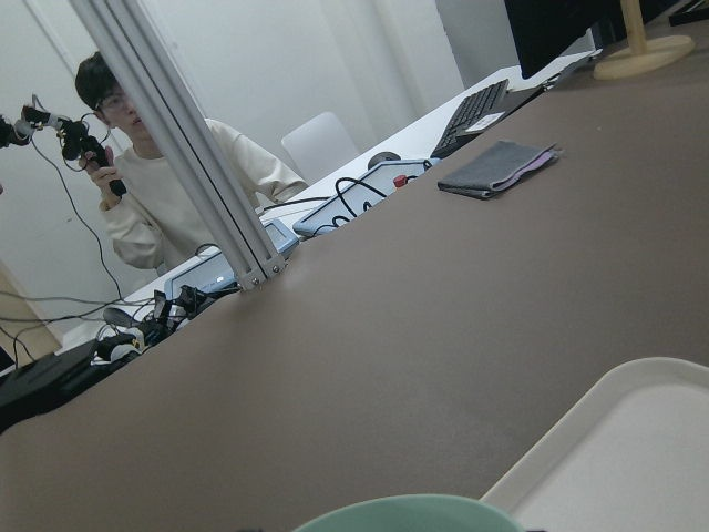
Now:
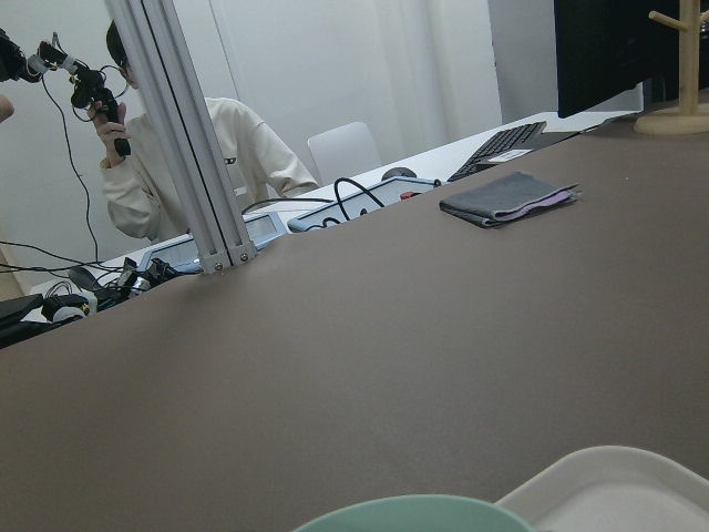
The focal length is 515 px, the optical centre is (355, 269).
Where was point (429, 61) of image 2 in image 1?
[381, 38]
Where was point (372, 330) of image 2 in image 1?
[416, 310]
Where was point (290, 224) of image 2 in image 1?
[296, 228]
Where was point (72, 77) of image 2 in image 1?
[59, 132]
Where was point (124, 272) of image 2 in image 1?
[157, 303]
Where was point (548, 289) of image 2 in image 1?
[556, 244]
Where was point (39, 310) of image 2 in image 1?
[96, 353]
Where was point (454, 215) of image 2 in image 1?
[454, 193]
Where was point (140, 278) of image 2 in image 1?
[174, 306]
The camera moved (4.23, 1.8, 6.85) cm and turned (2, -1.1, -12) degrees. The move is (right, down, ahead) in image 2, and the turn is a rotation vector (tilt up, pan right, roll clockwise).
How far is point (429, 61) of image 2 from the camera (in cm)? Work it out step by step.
In image 1: (381, 38)
Lens distortion: small
Without the rotation = (381, 38) rotated by (-2, 1.1, 12) degrees = (435, 70)
Parallax in y = 70 − 61 = 9 px, too small to triangulate
Depth by eye ≈ 255.1 cm
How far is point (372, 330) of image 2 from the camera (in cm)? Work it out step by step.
In image 1: (416, 310)
Lens distortion: small
Without the rotation = (416, 310) rotated by (-2, 1.1, 12) degrees = (414, 341)
Parallax in x = 414 − 372 = 42 px
Pixels from centre = 414 − 355 = 59 px
Depth = (focal length × move right − pixels from centre × move ahead) / parallax = (515 × 4.23 − 59 × 6.85) / 42 = (2178.45 − 404.15) / 42 = 1774.3 / 42 = 42.2 cm
